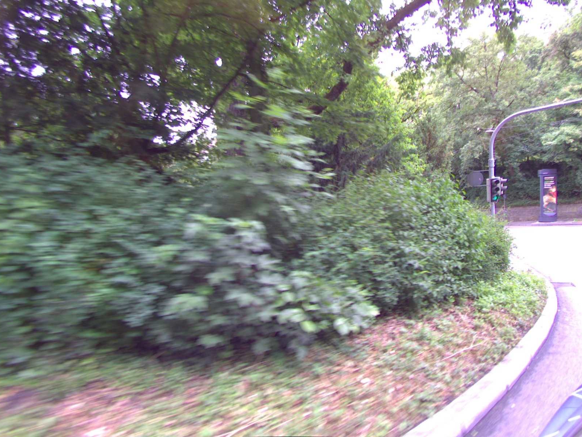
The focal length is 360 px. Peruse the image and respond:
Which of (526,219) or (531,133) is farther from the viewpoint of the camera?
(531,133)

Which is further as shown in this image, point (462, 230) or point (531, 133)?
point (531, 133)

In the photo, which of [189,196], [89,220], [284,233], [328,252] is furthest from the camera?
[284,233]

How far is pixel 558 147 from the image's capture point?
31324 millimetres

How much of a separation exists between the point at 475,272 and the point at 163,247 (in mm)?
6213

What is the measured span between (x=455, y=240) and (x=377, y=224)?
89.4 inches

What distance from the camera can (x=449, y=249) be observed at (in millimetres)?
5875

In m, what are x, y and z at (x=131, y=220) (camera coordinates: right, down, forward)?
(-1.26, 0.01, 2.87)

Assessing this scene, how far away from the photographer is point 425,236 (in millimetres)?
5807

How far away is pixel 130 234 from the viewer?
2779 millimetres

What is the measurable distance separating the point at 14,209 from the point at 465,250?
5838 millimetres

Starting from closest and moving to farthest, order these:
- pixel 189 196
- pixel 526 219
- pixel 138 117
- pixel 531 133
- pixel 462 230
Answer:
1. pixel 189 196
2. pixel 138 117
3. pixel 462 230
4. pixel 526 219
5. pixel 531 133

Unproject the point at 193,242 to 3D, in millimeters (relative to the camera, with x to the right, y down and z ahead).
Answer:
(-754, 177, 2812)

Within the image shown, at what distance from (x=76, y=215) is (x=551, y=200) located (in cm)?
3956

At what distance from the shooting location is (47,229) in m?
2.80

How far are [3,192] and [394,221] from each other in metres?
4.25

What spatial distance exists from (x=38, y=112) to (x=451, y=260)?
20.6 feet

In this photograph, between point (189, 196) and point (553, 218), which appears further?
point (553, 218)

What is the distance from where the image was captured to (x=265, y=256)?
4094 millimetres

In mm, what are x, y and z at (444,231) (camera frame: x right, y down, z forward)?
(2541, 197, 5955)

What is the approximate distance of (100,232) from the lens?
9.05 feet

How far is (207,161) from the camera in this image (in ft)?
31.3

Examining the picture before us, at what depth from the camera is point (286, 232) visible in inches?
157
